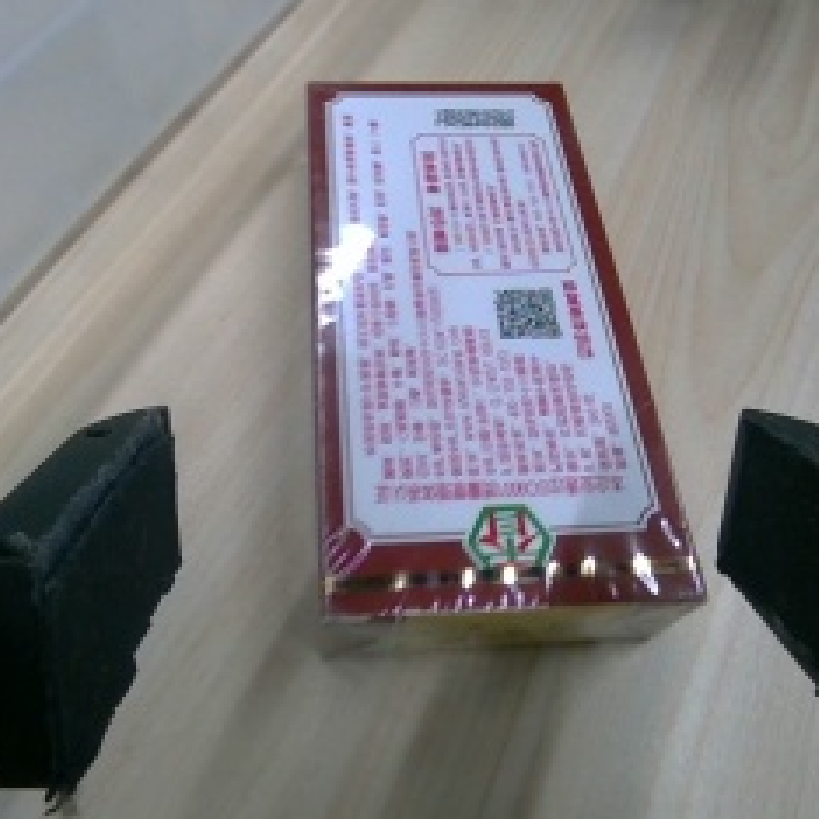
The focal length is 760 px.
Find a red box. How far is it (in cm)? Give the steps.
Position in the image: (484, 344)
Opposite edges: (316, 364), (638, 356)
Size in pixels = √((638 - 316)² + (364 - 356)²) = 322 px
Physical size ≈ 5.8 cm
Distance from the camera = focal length · physical size / size in pixels = 760 · 5.8 / 322 = 13.7 cm
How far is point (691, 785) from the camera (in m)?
0.13
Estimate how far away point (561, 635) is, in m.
0.13
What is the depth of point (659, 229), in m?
0.19
